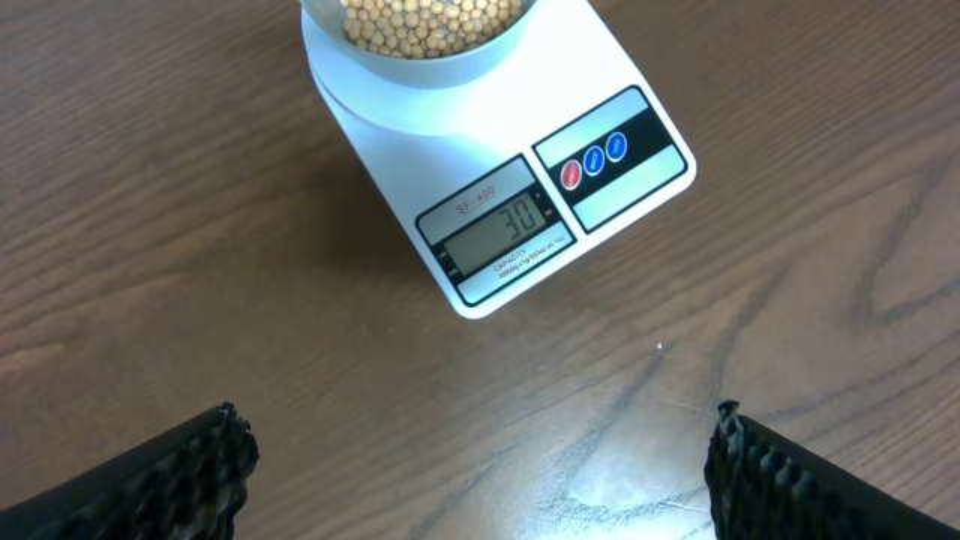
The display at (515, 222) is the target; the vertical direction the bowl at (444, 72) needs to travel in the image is down.
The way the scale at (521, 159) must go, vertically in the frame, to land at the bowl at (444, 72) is up.
